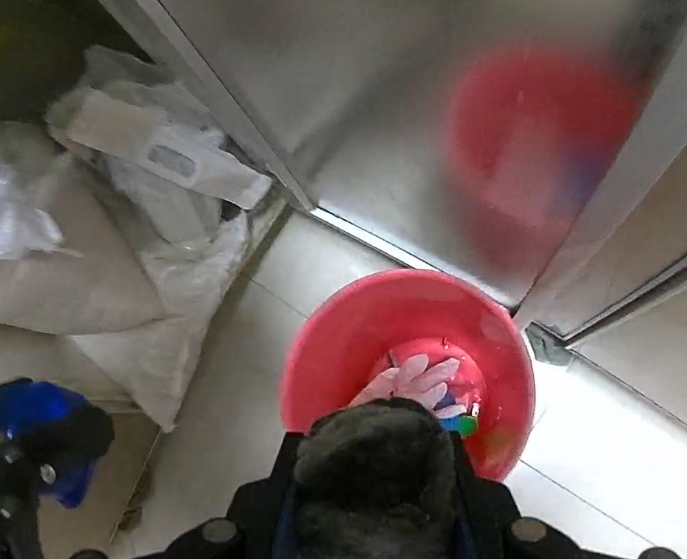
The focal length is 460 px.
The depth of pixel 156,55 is 34.7 cm.
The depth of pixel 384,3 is 16.3 cm.
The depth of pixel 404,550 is 7.9 cm.
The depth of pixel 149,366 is 50.3 cm.
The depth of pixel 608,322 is 33.7 cm.
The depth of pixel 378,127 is 28.4 cm.
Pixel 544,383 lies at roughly 52.0 cm from the camera.
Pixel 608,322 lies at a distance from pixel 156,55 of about 46.1 cm.
